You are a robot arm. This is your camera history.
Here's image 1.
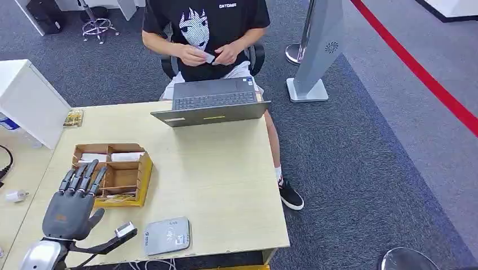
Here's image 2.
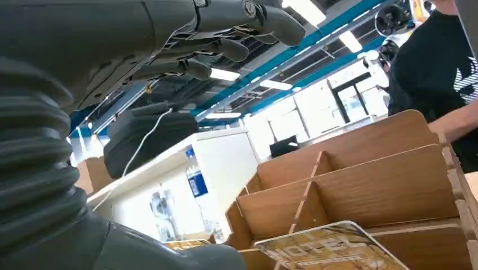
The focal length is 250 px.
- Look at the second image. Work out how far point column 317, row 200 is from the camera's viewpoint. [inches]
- Somewhere near 8.8 in.
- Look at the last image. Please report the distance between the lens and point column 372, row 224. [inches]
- Approximately 8.3 in.
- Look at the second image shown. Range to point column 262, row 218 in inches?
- About 10.9 in.
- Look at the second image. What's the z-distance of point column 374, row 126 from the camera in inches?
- The camera is 9.3 in from point column 374, row 126.
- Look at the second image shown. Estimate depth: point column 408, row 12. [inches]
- It's about 69.5 in away.
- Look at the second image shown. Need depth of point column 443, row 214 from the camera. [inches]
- Estimated at 7.2 in.
